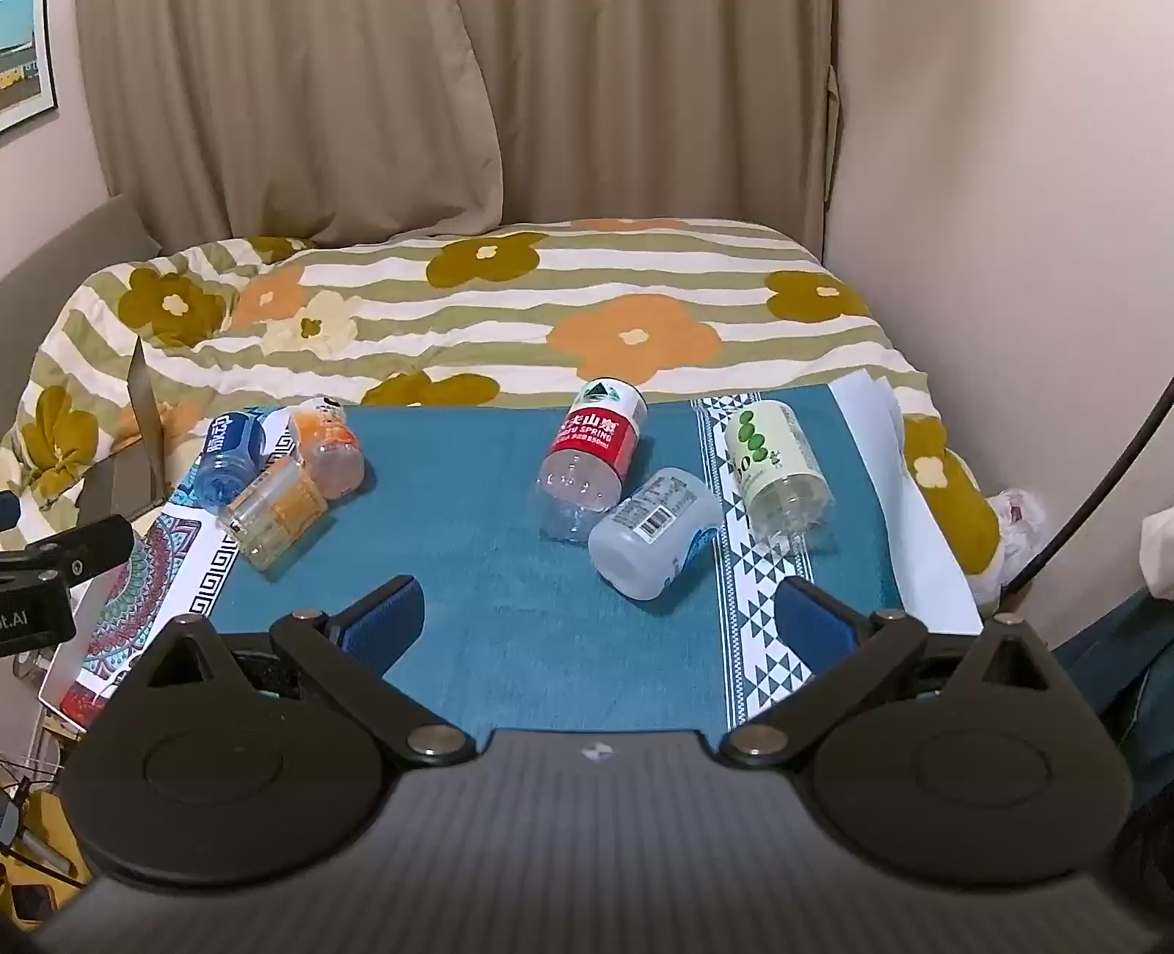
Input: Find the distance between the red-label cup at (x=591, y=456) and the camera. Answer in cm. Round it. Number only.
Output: 38
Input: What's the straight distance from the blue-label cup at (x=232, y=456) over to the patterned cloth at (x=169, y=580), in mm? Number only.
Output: 132
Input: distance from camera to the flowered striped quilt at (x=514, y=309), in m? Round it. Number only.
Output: 1.02
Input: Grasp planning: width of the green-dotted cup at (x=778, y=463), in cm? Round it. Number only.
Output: 6
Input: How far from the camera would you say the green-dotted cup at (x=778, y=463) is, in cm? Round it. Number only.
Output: 37
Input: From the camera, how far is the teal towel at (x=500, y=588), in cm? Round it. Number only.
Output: 37
